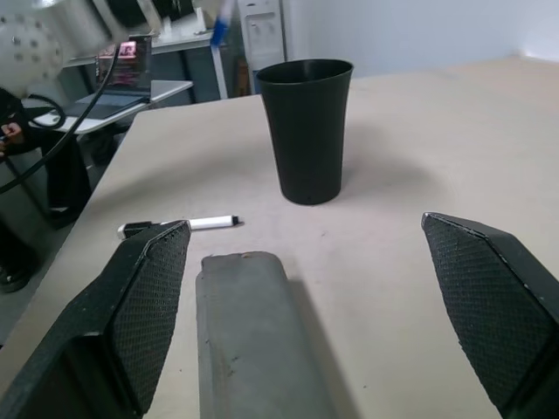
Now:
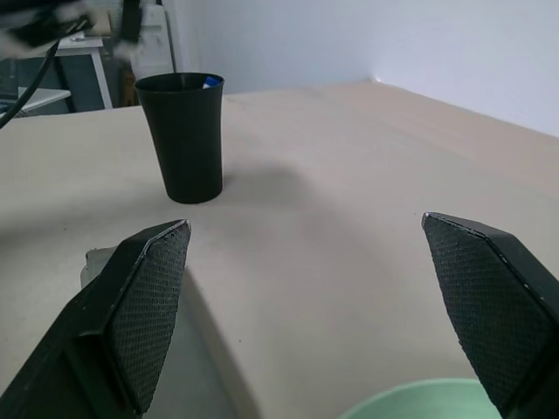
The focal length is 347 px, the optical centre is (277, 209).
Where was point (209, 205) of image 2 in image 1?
[326, 207]
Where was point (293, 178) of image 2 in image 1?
[425, 179]
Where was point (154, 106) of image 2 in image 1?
[274, 99]
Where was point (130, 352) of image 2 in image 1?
on the gripper
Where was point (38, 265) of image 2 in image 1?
hidden
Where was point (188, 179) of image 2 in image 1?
[305, 178]
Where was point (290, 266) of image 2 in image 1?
[426, 293]
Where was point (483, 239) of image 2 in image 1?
on the gripper
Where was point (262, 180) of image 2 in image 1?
[387, 179]
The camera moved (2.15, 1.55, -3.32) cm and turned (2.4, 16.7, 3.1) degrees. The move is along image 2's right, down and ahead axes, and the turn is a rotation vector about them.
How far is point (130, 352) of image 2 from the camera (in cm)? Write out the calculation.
Same point in image 1: it moves with the camera, so can't triangulate
Depth by eye ≈ 6.3 cm
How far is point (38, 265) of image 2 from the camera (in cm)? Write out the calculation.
Same point in image 1: hidden, so can't triangulate
Depth by eye ≈ 27.9 cm
